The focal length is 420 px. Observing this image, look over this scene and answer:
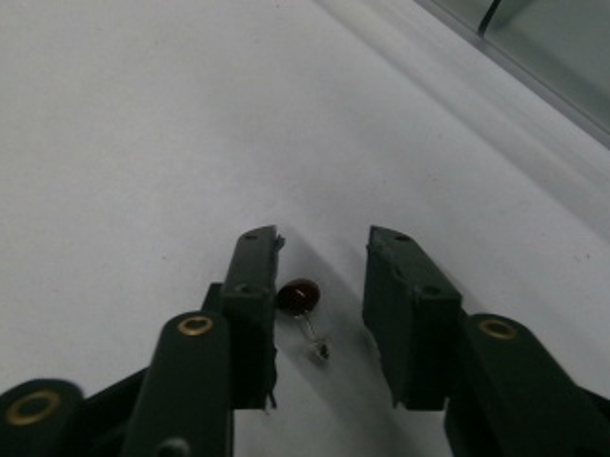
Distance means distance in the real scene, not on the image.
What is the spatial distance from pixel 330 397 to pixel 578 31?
5.32 inches

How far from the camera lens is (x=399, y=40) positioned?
0.437ft

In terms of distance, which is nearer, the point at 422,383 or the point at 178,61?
the point at 422,383

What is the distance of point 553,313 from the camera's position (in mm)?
111

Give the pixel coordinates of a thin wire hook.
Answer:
(300,294)

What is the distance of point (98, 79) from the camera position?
0.13 metres

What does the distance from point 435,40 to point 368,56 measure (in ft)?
0.07

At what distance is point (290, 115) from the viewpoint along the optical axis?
0.13 meters

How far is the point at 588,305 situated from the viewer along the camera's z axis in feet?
0.36

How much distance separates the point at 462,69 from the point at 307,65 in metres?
0.05

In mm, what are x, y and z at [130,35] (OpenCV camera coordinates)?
(-58, -65, 135)

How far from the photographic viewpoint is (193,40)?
134 millimetres

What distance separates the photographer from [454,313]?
0.229ft

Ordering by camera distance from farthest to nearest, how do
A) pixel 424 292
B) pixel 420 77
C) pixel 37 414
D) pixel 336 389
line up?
pixel 420 77
pixel 336 389
pixel 424 292
pixel 37 414

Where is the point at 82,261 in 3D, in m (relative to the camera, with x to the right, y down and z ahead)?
(-0.063, 0.010, 0.114)

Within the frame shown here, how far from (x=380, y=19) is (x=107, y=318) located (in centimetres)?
12.4

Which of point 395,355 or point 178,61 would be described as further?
point 178,61

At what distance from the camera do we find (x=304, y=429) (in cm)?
10.3
